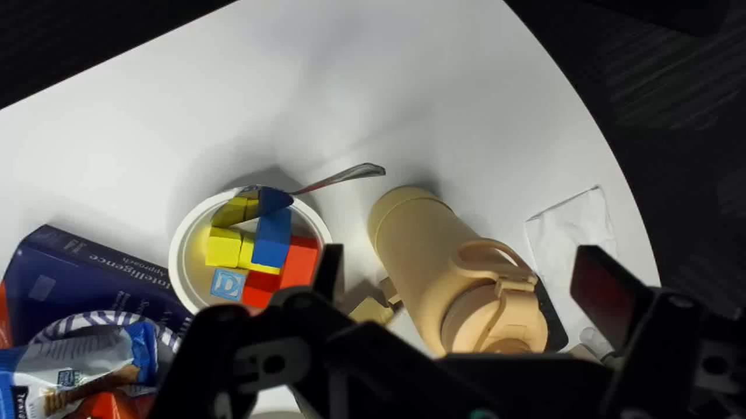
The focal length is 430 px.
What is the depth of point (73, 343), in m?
0.390
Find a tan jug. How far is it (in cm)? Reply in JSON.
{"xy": [462, 278], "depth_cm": 29.5}
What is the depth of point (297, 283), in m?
0.421
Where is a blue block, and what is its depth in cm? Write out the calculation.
Pixel: (273, 228)
Edge pixels: (255, 234), (289, 239)
Size in pixels = √((289 - 255)² + (239 - 234)²) = 34 px
Real size ≈ 3.1 cm
Depth = focal length · real size / size in pixels = 430 · 3.1 / 34 = 39.2 cm
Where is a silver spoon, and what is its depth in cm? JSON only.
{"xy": [275, 198], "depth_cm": 38.5}
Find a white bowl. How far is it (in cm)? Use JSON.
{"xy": [190, 274], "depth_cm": 41.8}
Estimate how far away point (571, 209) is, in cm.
53.7
